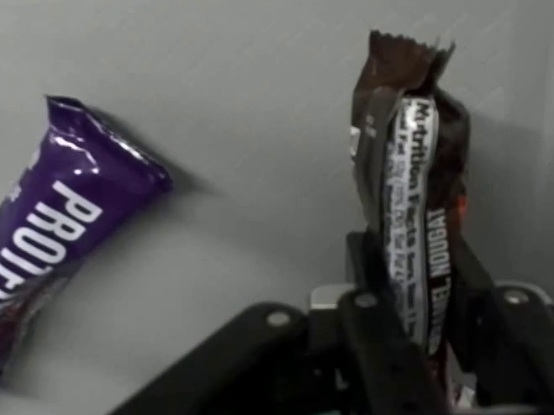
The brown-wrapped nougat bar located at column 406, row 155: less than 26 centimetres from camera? yep
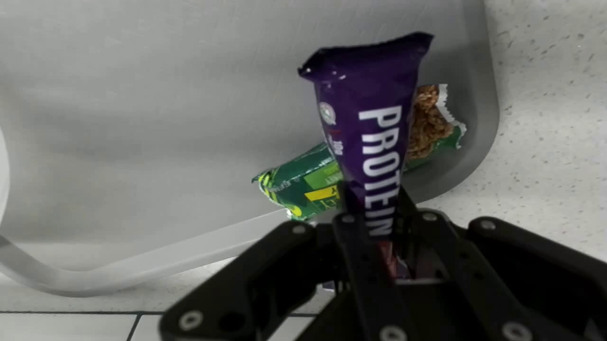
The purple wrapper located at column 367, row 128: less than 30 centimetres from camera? yep
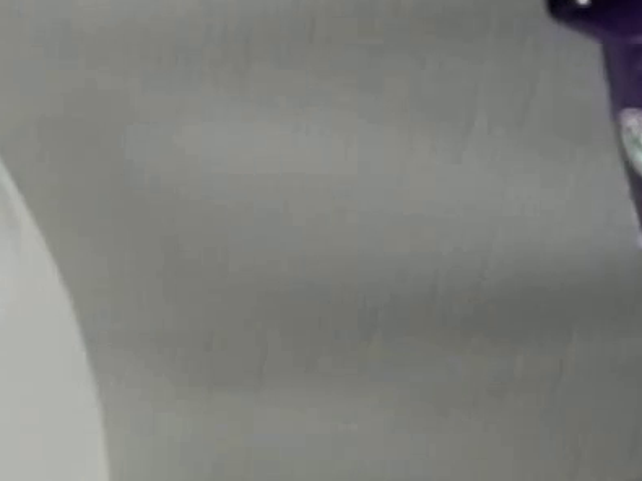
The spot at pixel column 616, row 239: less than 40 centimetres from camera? yep
